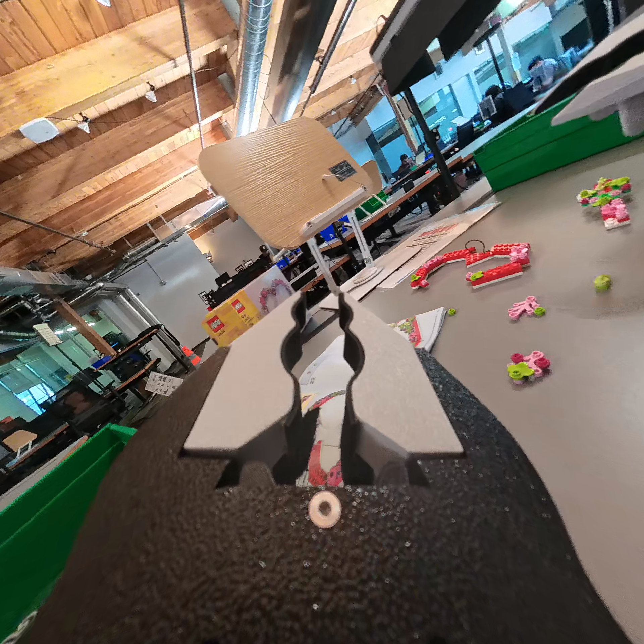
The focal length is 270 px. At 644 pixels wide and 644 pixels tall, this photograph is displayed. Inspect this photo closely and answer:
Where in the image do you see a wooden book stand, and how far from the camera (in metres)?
(285, 181), 0.529 metres

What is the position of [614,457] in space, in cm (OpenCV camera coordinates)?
(13.4, 6.2, 12.4)

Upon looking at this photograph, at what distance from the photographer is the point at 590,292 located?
0.698ft

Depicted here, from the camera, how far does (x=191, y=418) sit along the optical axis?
0.07 m

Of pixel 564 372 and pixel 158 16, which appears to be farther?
pixel 158 16

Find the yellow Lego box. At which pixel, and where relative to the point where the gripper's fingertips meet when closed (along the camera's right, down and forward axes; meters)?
(237, 313), offset (-0.135, 0.002, 0.277)

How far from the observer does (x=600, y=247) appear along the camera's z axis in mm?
250

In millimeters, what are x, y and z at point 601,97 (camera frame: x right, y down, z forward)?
(207, -166, 200)

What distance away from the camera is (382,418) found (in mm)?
71

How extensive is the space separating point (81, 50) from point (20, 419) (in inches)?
210.50

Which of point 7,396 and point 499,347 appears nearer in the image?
point 499,347

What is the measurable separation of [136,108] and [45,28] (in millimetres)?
1385

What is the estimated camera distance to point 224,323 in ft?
1.34

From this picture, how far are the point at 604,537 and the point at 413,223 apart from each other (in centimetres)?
502.3

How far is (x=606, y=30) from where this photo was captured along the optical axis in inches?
42.06

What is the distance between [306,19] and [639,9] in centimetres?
366.9

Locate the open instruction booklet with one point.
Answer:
(423, 325)

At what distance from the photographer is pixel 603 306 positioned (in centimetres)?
19.5

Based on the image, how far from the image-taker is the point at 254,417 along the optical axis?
7.1cm

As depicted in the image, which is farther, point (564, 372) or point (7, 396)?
point (7, 396)
